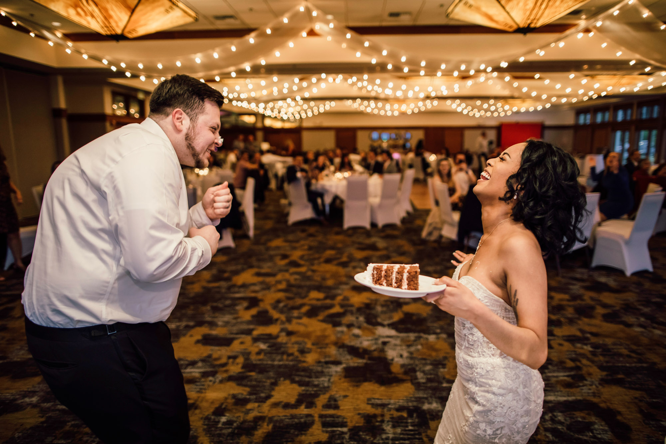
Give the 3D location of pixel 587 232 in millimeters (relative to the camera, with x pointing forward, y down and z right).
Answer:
(4551, 128, 2957)

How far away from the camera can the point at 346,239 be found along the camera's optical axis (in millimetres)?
6457

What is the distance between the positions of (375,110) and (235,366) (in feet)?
51.1

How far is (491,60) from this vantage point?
652 centimetres

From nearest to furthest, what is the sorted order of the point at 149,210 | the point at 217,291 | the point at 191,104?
the point at 149,210 → the point at 191,104 → the point at 217,291

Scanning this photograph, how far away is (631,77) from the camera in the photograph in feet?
30.6

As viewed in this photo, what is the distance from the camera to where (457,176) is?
5.91 metres

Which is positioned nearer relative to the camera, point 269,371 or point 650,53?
point 269,371

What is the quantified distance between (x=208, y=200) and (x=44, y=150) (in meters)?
10.1

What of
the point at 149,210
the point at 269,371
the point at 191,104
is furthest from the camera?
the point at 269,371

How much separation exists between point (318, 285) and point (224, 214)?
3098mm

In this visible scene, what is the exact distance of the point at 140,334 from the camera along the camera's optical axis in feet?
4.07

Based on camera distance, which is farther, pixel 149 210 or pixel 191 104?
pixel 191 104

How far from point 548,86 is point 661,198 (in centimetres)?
797

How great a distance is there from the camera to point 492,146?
19.4 metres

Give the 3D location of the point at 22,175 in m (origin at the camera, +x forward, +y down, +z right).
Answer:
(8.47, -1.01, -6.72)

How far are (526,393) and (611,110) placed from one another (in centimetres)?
1933

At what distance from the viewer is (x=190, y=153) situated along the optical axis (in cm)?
129

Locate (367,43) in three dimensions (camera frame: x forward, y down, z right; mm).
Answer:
(6207, -2828, 541)

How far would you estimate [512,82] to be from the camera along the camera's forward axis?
10.7m

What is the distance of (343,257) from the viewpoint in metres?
5.42

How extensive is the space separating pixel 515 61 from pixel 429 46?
1.63 meters

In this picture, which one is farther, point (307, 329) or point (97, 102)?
point (97, 102)
